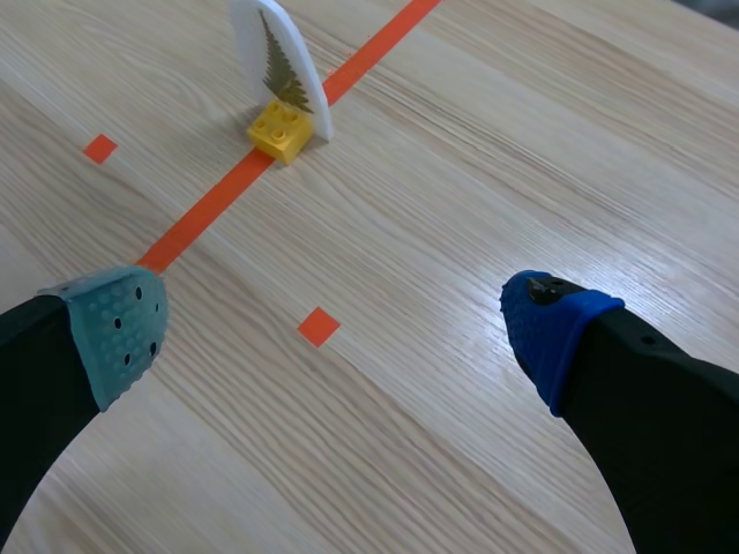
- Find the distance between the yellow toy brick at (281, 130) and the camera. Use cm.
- 30.7 centimetres
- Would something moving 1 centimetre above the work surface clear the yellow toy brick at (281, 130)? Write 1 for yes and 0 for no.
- 0
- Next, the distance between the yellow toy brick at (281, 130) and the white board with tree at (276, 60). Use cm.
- 4.7 centimetres
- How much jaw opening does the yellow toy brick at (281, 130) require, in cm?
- 3.5 centimetres
